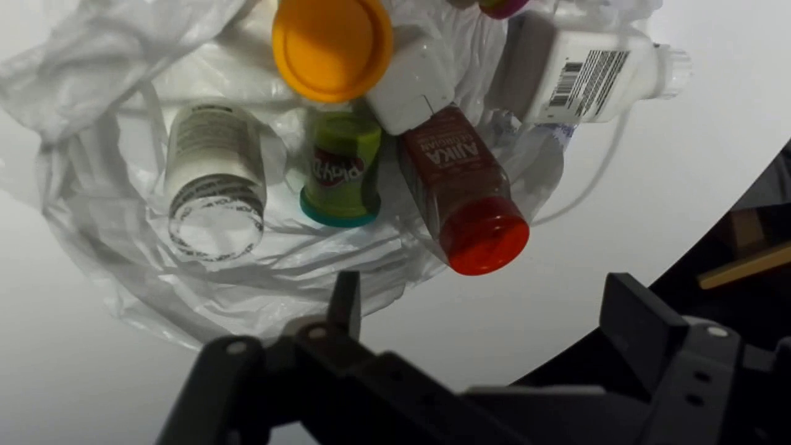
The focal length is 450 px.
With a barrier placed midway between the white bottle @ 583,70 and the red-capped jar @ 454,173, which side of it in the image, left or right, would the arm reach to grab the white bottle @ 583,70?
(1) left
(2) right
(2) right
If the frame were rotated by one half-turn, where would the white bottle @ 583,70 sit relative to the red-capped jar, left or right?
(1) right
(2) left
(2) left
